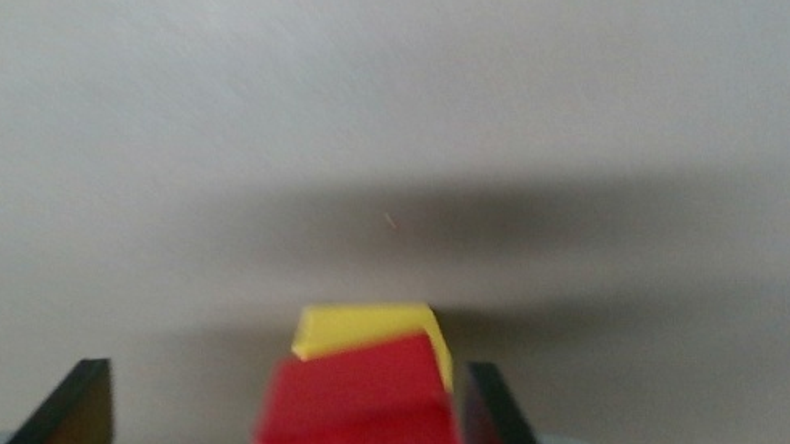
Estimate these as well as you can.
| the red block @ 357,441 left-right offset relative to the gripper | 2 cm to the right |
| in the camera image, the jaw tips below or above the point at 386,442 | above |
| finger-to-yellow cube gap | 7 cm |
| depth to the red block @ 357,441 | 18 cm |
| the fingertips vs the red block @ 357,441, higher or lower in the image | higher |
